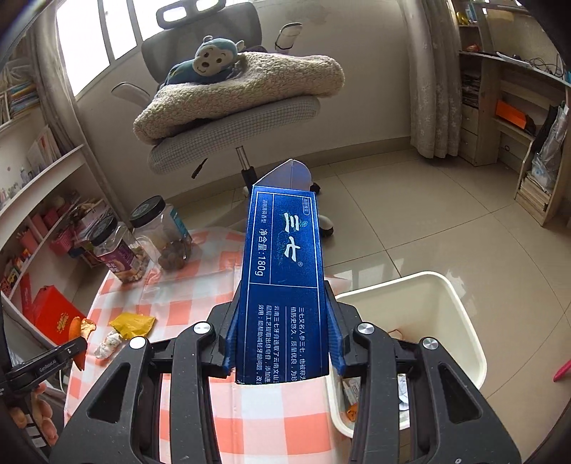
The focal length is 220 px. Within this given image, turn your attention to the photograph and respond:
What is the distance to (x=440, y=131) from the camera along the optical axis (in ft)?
2.934

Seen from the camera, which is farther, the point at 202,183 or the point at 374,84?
the point at 202,183

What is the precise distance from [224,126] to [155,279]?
39.4 centimetres

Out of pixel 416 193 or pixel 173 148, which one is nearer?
pixel 173 148

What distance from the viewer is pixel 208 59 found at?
385 mm

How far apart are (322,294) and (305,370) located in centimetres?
3.7

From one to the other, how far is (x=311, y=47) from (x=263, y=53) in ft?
2.332

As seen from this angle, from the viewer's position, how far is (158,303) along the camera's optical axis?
40.1 centimetres

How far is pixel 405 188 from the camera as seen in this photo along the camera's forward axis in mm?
931

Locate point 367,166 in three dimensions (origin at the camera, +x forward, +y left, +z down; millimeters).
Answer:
(1159, -467, -382)

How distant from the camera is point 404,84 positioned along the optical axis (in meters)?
0.975

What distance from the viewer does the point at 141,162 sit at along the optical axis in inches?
43.78

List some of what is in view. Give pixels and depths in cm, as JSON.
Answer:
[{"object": "white bin", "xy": [460, 321], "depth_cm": 23.4}, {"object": "blue box", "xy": [283, 285], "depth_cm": 9.9}]

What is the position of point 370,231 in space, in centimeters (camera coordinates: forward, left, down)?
(78.7, -32.0, -0.7)

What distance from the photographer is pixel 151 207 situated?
0.398 meters

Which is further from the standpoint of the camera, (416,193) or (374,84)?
(374,84)

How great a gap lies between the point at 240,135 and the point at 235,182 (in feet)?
2.951

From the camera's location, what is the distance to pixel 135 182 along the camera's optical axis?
1.182 metres
